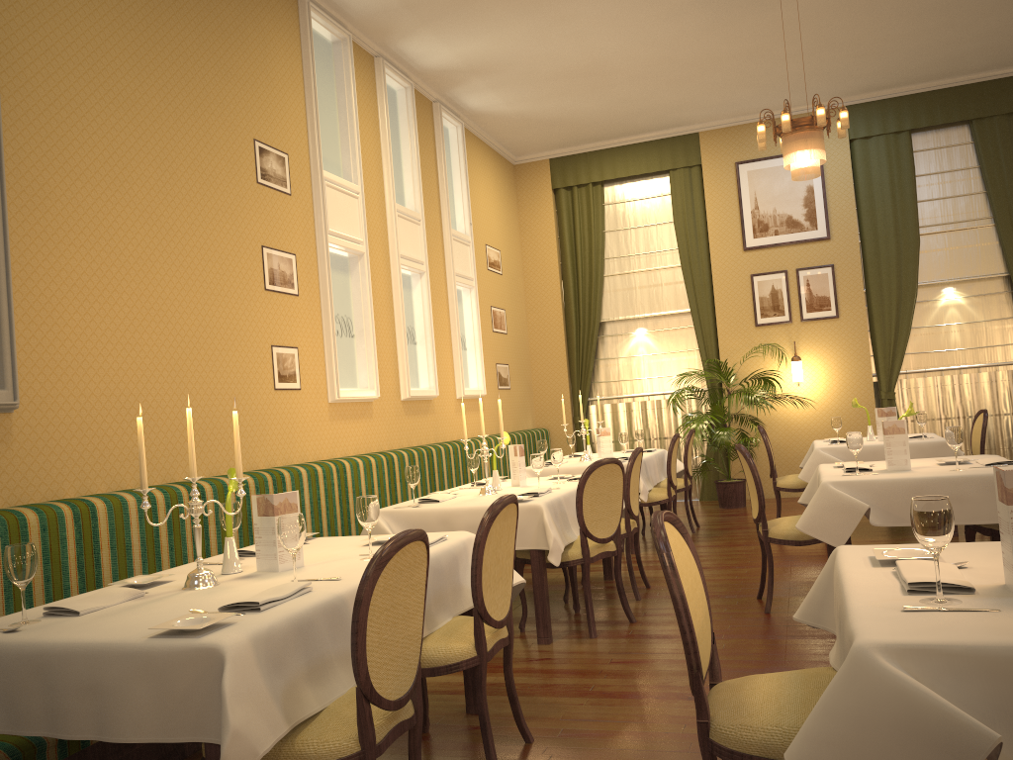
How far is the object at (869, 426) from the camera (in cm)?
747.4
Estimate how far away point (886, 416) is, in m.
7.240
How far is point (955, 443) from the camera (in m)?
4.501
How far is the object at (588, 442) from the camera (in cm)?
826.3
